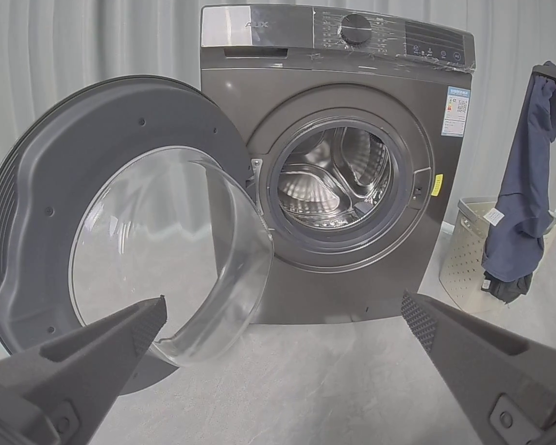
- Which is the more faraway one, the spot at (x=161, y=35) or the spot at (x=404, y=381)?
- Farther: the spot at (x=161, y=35)
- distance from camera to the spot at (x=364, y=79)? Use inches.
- 16.8 inches, roughly.
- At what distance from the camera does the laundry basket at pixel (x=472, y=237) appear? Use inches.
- It's about 28.1 inches away.
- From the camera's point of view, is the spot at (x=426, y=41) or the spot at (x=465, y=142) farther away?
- The spot at (x=465, y=142), it's more distant.
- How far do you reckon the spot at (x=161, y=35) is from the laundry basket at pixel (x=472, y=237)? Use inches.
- I get 52.7 inches.
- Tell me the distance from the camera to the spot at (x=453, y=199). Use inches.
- Around 47.3 inches.
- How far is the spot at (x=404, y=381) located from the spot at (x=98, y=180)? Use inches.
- Around 32.0 inches.
